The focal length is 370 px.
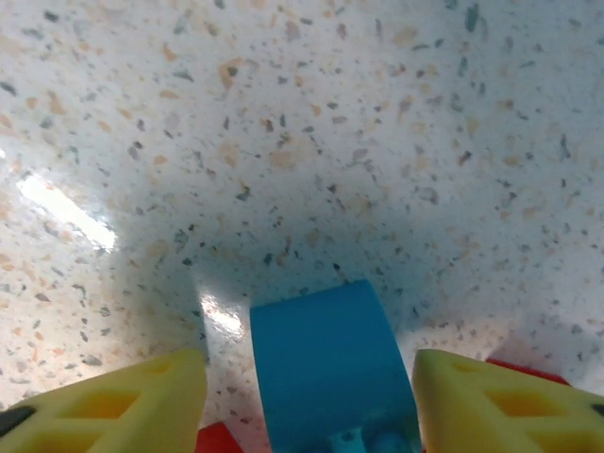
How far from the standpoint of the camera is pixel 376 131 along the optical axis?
3.24 inches

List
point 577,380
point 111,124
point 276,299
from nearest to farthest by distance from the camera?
point 111,124, point 276,299, point 577,380

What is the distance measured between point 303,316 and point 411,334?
0.036 metres

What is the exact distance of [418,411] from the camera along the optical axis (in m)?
0.090

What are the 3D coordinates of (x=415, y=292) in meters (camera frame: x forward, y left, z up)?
(0.100, -0.030, -0.017)

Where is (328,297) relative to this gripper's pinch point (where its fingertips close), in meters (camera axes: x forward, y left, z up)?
(-0.001, -0.005, 0.018)

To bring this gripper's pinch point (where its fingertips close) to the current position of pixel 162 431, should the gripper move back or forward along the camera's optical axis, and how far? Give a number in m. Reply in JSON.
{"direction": "back", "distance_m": 0.025}

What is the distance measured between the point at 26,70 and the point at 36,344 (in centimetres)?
6.3

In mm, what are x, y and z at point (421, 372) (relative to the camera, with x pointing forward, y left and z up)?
(88, -28, -34)

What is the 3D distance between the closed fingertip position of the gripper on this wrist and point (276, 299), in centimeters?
1.9

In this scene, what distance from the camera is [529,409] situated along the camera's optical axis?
7.0 centimetres

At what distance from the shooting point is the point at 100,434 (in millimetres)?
57

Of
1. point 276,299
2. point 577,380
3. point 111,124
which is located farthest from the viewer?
point 577,380

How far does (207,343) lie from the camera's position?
0.096 m

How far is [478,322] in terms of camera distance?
10.7 cm

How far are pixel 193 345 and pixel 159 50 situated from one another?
70 mm

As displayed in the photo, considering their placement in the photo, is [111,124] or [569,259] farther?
[569,259]

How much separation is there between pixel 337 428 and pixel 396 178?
5.6cm

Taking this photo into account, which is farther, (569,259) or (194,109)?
(569,259)

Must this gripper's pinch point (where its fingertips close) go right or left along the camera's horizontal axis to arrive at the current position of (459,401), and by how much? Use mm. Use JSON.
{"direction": "right", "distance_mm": 28}

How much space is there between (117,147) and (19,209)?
1.00 inches

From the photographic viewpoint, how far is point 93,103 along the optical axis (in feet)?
0.237

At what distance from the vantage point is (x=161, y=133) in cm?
7.6

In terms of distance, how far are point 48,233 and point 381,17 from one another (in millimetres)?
84

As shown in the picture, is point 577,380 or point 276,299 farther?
point 577,380

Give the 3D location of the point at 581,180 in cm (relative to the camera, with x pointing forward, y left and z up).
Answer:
(9.5, -7.2, 1.3)

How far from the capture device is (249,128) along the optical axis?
7.8 cm
